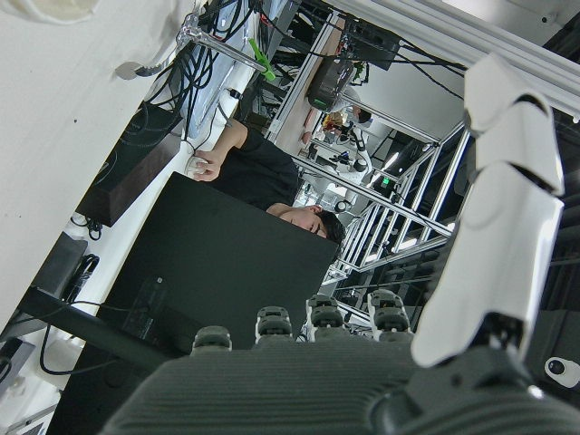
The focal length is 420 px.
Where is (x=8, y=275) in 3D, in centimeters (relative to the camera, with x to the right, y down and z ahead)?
(-30.6, 6.0, 45.3)

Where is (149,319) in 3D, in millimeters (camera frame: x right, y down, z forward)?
(-229, 160, 678)

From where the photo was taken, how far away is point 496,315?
8.1 centimetres

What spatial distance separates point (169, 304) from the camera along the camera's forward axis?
681 mm

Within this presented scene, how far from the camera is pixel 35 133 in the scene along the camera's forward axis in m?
0.398

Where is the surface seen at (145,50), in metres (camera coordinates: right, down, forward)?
(-0.179, -0.209, 0.514)

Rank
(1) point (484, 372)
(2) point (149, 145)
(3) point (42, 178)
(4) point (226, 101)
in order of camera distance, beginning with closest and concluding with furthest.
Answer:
(1) point (484, 372)
(3) point (42, 178)
(2) point (149, 145)
(4) point (226, 101)

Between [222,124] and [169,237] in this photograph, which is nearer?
[169,237]

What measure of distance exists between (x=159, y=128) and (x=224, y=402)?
668 mm

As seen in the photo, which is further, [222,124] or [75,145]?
[222,124]

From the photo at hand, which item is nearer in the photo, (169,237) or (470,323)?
(470,323)

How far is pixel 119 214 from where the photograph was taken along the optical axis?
66.7 cm

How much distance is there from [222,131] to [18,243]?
890mm

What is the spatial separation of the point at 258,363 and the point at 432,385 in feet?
0.138

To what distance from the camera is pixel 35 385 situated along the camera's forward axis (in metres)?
0.818

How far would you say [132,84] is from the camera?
52.0 cm

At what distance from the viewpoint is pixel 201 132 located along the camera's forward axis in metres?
1.111

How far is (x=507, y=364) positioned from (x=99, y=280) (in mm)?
939

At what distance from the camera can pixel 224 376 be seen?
101 mm

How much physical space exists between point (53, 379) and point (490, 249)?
0.893 m

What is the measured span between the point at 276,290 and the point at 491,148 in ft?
1.948

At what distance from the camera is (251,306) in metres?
0.669

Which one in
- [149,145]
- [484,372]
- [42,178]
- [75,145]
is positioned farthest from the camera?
[149,145]
